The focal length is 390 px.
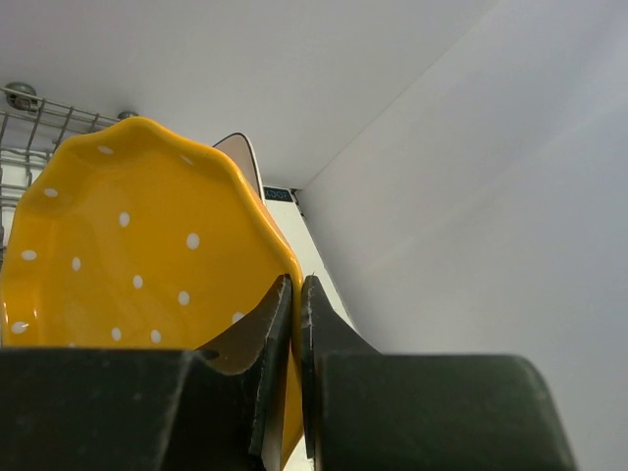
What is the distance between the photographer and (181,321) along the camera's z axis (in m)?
0.179

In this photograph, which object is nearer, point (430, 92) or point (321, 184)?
point (430, 92)

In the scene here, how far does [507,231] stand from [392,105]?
317 millimetres

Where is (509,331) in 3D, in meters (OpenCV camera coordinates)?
(0.308, 0.142, 0.601)

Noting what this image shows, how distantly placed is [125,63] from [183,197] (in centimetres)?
38.8

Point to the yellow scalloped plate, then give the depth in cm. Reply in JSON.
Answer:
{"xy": [129, 266], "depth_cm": 19.3}

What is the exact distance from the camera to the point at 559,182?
555mm

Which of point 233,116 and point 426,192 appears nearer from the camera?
point 233,116

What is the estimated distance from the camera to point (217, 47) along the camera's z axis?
49.3 cm

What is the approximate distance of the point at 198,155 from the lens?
15.9cm

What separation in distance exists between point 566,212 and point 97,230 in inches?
23.40

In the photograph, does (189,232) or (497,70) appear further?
(497,70)

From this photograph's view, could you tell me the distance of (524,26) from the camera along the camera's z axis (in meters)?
0.577

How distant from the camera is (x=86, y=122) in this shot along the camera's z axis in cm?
48.7

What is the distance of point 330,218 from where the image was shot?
832 millimetres

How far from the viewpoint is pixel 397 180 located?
2.379ft

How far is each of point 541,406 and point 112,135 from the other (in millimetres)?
191

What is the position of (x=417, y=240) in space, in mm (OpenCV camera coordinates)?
(188, -1, 701)
